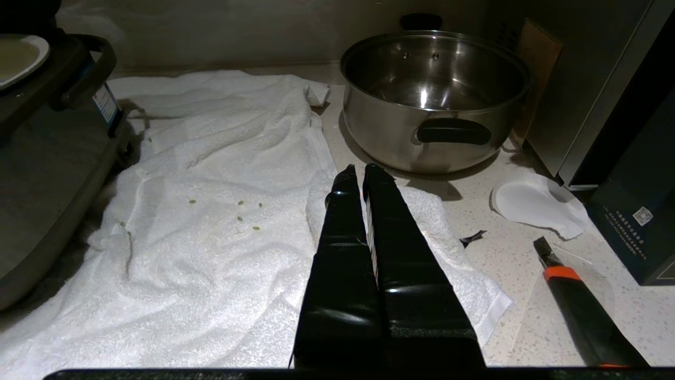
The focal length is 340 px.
Prompt: Which of the surface at x=44, y=313 and the surface at x=81, y=68 is at the greater distance from the camera?
Response: The surface at x=81, y=68

Prompt: Figure out whether the surface at x=558, y=89 or the surface at x=495, y=282 is nearer the camera.
Response: The surface at x=495, y=282

Prompt: Measure the straight-line distance from the surface at x=461, y=155 to the surface at x=44, y=313.
Response: 456 mm

